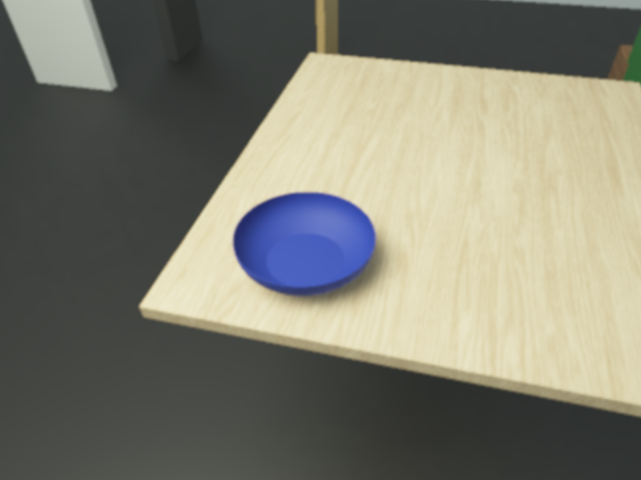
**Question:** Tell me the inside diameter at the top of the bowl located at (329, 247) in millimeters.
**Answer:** Approx. 242 mm

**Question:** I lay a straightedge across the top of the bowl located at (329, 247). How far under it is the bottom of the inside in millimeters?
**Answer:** Approx. 59 mm

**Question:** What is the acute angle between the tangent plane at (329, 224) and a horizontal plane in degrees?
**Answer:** Approx. 31 deg

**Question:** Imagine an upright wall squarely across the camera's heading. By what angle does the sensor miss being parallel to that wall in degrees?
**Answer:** Approx. 42 deg

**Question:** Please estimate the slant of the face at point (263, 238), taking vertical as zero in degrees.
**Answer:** Approx. 60 deg

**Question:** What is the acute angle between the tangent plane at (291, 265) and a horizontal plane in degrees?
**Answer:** Approx. 0 deg

